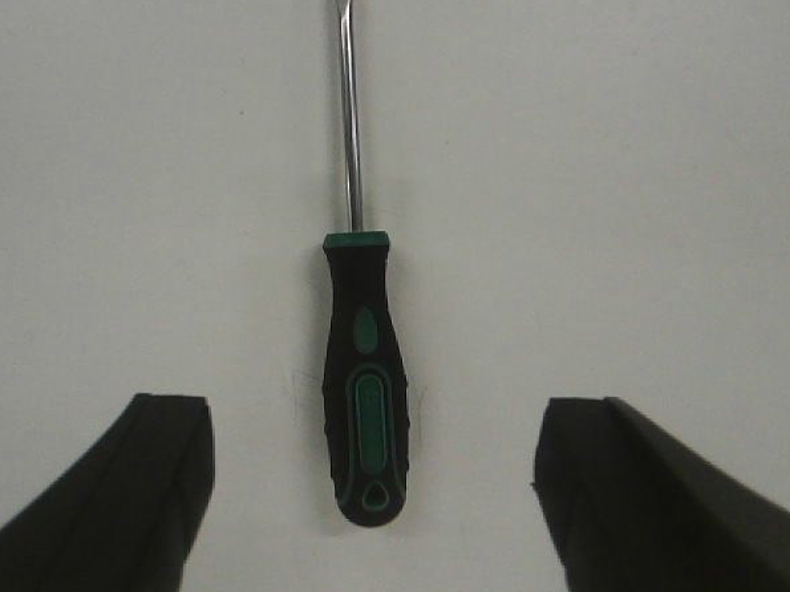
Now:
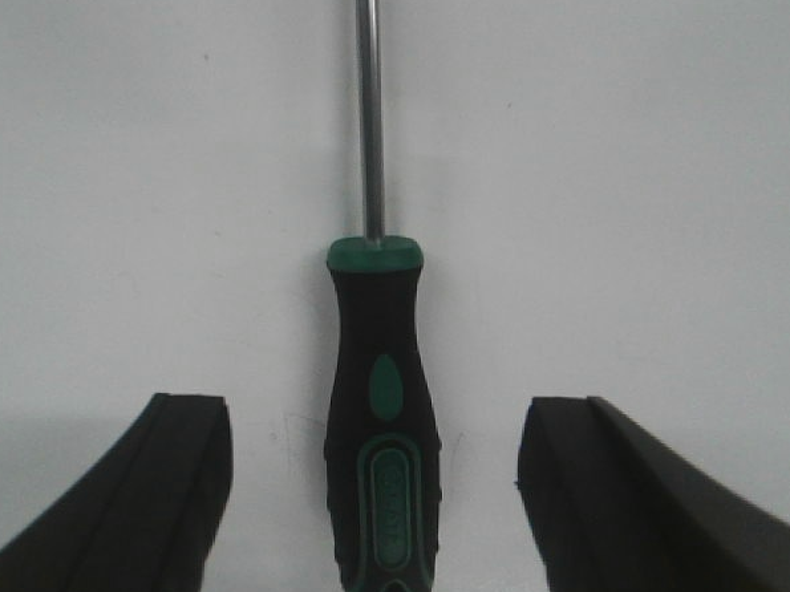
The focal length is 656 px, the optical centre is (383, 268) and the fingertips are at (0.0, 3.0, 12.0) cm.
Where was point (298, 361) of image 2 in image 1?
[302, 330]
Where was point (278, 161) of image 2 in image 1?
[287, 183]
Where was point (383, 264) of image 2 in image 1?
[362, 241]
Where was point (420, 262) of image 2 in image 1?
[388, 242]
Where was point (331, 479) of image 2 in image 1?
[327, 410]
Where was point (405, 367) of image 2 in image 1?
[379, 315]
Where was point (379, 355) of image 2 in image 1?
[360, 307]
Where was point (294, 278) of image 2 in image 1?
[298, 266]
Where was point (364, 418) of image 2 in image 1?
[350, 352]
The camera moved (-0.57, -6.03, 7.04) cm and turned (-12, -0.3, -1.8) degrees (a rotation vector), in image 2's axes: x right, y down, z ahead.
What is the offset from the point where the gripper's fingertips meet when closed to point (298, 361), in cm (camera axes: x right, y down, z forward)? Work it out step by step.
Same point in image 1: (302, 330)
Lens distortion: small
With the camera's turn undone = (302, 330) rotated by (12, 0.3, 1.8) degrees = (306, 190)
Parallax in y = 190 - 361 = -171 px
Pixels from centre = 190 - 268 = -78 px
Depth = (focal length * move down - pixels from centre * move ahead) / parallax = (656 * (-6.03) - (-78) * 7.04) / (-171) = (-3955.68 - (-549.12)) / (-171) = -3406.56 / (-171) = 19.9 cm
Right of the camera = (x - centre x) * depth / focal length = (298 - 383) * 19.9 / 656 = -2.6 cm
Down from the camera = (y - centre y) * depth / focal length = (361 - 268) * 19.9 / 656 = 2.8 cm
Offset = (right, down, depth) - fingertips = (-2.6, 2.8, 19.9) - (0.0, 3.0, 12.0) = (-2.6, -0.2, 7.9) cm
Between the fingers? no
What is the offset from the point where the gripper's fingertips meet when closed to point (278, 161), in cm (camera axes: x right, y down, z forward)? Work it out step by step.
Same point in image 1: (287, 183)
Lens distortion: small
With the camera's turn undone = (287, 183) rotated by (12, 0.3, 1.8) degrees = (291, 34)
Parallax in y = 34 - 161 = -127 px
Pixels from centre = 34 - 268 = -234 px
Depth = (focal length * move down - pixels from centre * move ahead) / parallax = (656 * (-6.03) - (-234) * 7.04) / (-127) = (-3955.68 - (-1647.36)) / (-127) = -2308.32 / (-127) = 18.2 cm
Right of the camera = (x - centre x) * depth / focal length = (278 - 383) * 18.2 / 656 = -2.9 cm
Down from the camera = (y - centre y) * depth / focal length = (161 - 268) * 18.2 / 656 = -3.0 cm
Offset = (right, down, depth) - fingertips = (-2.9, -3.0, 18.2) - (0.0, 3.0, 12.0) = (-2.9, -6.0, 6.2) cm
Between the fingers? no
